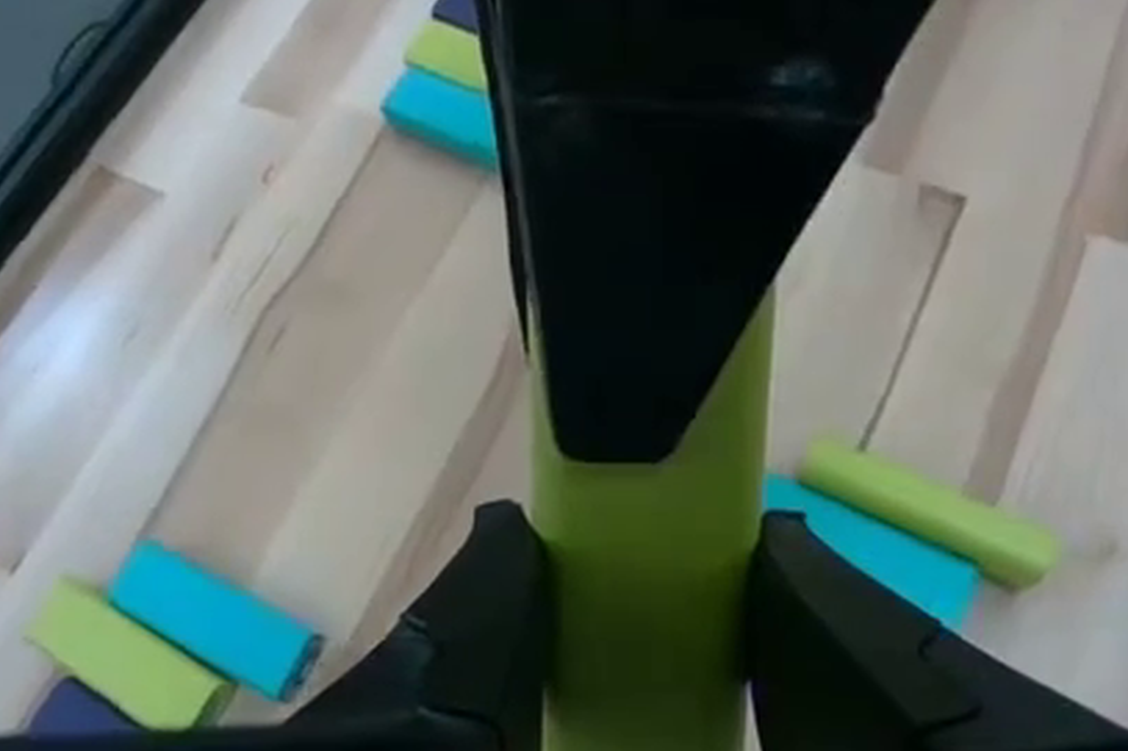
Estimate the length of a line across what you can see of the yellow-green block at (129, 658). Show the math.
Real span ≈ 2.4 cm
Edge pixels: (104, 696), (148, 632)
Span in pixels = sqrt((148 - 104)^2 + (696 - 632)^2) = 78 px
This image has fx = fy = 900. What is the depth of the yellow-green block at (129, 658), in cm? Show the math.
Depth = focal length * real span / span in pixels = 900 * 2.4 / 78 = 27.7 cm
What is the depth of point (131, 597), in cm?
30.8
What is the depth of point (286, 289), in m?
0.36
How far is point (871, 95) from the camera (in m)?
0.07
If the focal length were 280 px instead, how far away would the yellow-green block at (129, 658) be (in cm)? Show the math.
Depth = focal length * real span / span in pixels = 280 * 2.4 / 78 = 8.6 cm
